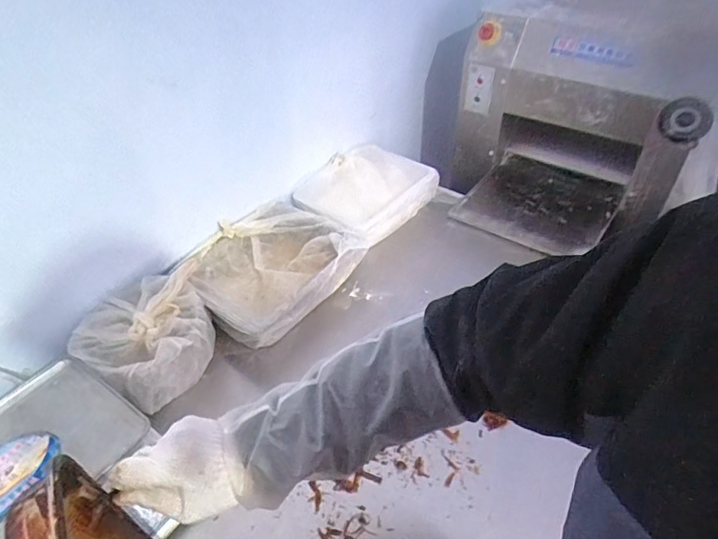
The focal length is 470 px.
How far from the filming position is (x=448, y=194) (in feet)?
4.194

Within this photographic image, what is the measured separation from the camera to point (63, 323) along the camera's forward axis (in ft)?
2.674

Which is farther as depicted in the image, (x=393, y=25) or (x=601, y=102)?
(x=601, y=102)

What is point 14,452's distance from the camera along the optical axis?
659 millimetres

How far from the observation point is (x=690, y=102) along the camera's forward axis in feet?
3.572

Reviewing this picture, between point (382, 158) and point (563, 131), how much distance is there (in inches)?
18.41

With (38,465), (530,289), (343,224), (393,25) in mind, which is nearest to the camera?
(530,289)

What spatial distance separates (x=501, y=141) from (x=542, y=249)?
38.8cm

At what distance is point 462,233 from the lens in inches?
47.03

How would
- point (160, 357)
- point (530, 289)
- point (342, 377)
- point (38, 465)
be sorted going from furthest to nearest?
point (160, 357) > point (38, 465) > point (342, 377) > point (530, 289)

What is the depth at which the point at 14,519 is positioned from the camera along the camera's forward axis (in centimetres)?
32.6

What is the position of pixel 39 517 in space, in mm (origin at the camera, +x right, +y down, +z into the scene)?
(-220, 170, 323)

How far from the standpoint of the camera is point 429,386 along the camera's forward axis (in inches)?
17.03

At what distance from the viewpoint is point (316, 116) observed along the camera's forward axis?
122.1 cm

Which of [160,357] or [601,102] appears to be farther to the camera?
[601,102]

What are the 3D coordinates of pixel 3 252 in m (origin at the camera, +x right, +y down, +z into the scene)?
(-0.538, -0.026, 0.712)

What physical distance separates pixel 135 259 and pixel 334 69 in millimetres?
590

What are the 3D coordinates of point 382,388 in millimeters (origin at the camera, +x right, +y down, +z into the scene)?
(22, 112, 443)

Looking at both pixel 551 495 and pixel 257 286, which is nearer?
pixel 551 495

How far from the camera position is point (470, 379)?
15.55 inches

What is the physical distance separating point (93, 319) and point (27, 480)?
0.858 ft

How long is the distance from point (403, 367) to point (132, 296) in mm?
625

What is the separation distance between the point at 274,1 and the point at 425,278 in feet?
2.056
